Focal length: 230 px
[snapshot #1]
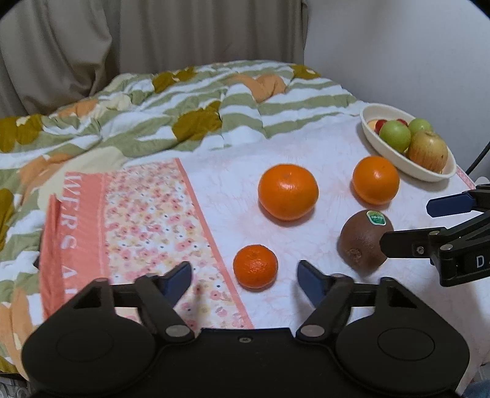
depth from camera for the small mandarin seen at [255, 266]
Roughly 6.7 in.

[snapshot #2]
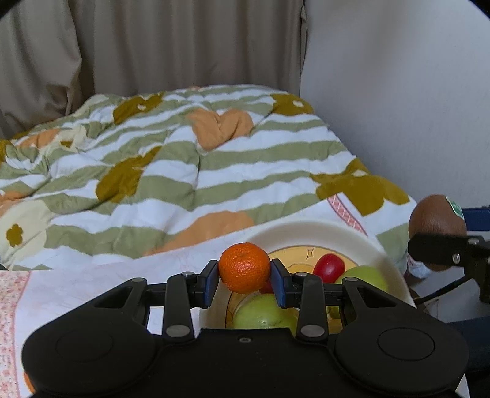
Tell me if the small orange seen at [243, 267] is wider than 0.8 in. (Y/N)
Y.

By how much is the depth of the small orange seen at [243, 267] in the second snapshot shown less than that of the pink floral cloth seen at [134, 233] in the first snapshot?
3.1 in.

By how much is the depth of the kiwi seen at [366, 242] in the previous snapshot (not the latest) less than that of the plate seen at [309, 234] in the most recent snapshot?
2.4 in.

